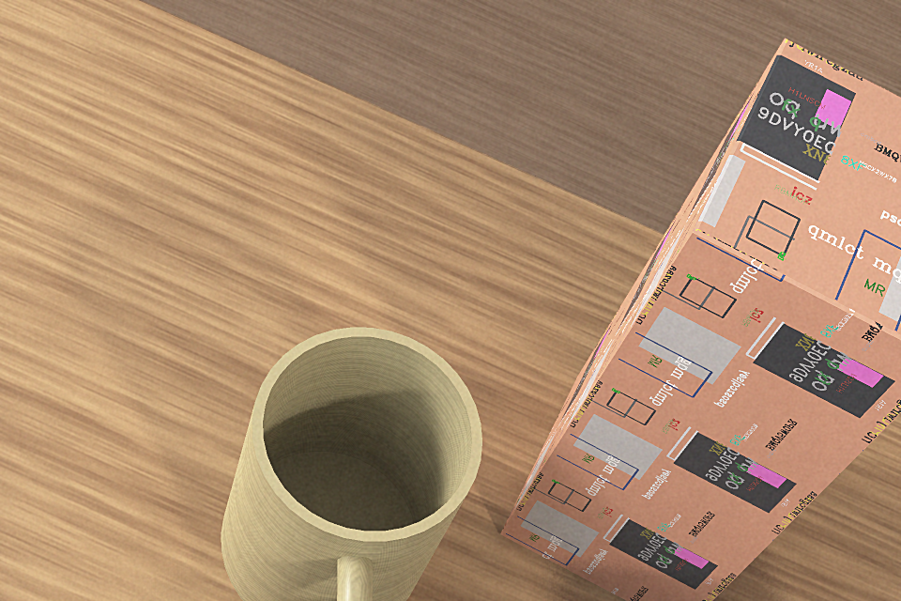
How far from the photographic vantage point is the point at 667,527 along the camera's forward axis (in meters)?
0.561

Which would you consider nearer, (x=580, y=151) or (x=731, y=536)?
(x=731, y=536)

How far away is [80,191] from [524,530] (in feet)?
0.628

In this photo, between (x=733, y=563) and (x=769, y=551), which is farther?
(x=769, y=551)

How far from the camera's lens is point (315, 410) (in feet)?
1.904

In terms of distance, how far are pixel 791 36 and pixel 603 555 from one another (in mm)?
1146

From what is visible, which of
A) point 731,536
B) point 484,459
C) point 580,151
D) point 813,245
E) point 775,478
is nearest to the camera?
point 813,245

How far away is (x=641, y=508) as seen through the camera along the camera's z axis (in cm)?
55.8

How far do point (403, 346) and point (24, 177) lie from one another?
174 mm

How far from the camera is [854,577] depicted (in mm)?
634

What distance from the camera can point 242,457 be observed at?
54.0 centimetres

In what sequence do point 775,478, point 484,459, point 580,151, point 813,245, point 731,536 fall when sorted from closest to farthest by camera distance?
point 813,245, point 775,478, point 731,536, point 484,459, point 580,151

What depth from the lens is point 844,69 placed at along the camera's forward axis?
473 mm

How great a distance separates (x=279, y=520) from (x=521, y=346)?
0.154m

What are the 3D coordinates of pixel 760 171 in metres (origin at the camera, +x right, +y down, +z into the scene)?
(0.075, -0.031, 0.452)

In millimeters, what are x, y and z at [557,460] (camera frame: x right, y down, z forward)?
(32, 48, 557)

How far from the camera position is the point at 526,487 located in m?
0.596

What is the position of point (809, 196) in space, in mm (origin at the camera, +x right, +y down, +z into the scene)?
(87, -25, 452)

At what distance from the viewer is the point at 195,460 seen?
1.986 feet

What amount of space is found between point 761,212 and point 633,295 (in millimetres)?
117

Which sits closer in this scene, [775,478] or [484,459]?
[775,478]

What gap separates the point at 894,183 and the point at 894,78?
1254 millimetres

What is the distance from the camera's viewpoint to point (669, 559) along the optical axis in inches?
22.69
